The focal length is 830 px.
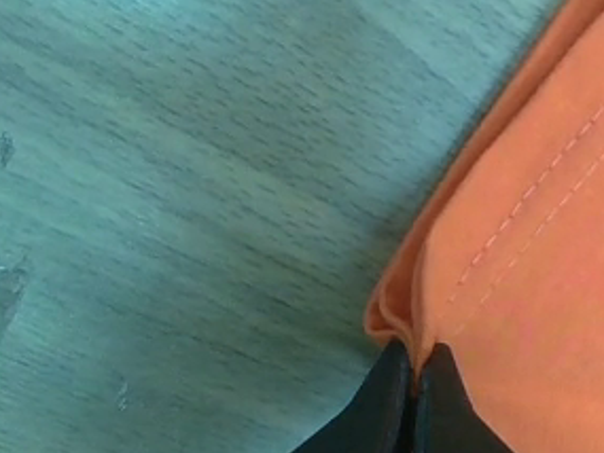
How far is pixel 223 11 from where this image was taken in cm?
14.5

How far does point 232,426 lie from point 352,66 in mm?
71

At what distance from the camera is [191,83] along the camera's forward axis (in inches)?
5.80

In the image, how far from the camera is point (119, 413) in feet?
0.52

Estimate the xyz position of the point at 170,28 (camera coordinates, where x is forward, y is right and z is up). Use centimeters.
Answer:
(14.5, -2.1, 3.3)

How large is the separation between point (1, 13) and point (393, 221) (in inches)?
2.87

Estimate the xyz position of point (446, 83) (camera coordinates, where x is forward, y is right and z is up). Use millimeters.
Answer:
(149, 26, 26)

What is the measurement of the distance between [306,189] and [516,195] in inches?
1.54

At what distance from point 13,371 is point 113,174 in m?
0.04

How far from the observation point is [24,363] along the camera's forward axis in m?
0.16

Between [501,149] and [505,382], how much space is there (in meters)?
0.05

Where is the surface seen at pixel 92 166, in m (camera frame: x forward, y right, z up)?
(0.150, -0.035, 0.010)

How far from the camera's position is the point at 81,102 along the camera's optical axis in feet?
0.48

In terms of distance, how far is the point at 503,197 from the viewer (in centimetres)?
15.2

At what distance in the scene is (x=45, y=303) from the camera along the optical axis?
15.5 cm

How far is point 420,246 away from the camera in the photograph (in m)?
0.15

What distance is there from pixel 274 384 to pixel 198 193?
0.04 metres

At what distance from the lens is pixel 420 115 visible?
0.493ft
